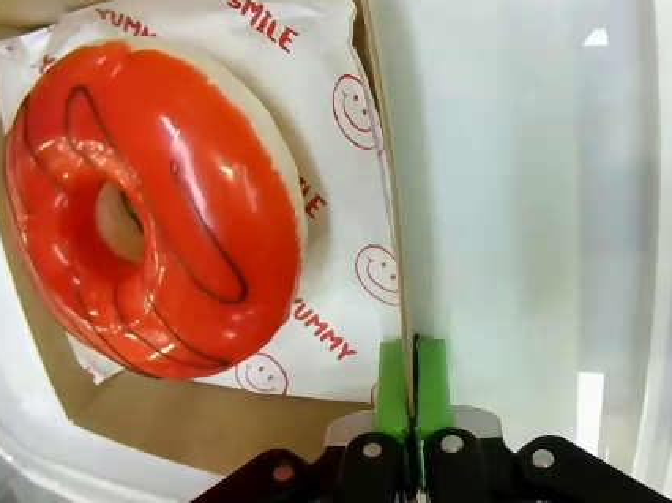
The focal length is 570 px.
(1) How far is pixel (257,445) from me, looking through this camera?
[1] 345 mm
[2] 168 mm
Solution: [2] 168 mm
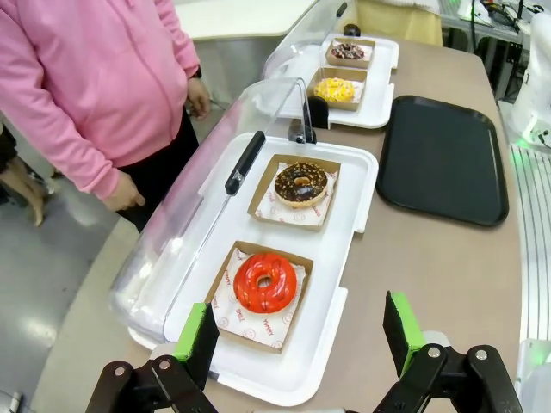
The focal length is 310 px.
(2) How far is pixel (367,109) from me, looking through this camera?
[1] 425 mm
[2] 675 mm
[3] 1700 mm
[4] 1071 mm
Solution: [2] 675 mm
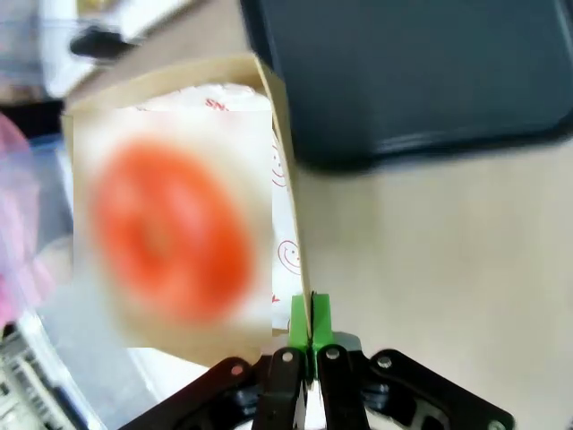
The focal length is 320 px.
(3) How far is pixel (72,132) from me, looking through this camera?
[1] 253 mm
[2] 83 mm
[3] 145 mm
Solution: [3] 145 mm
